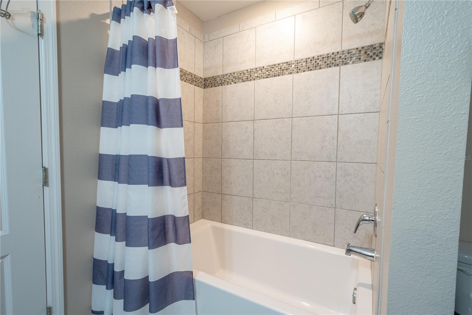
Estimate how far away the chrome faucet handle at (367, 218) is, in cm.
104.6
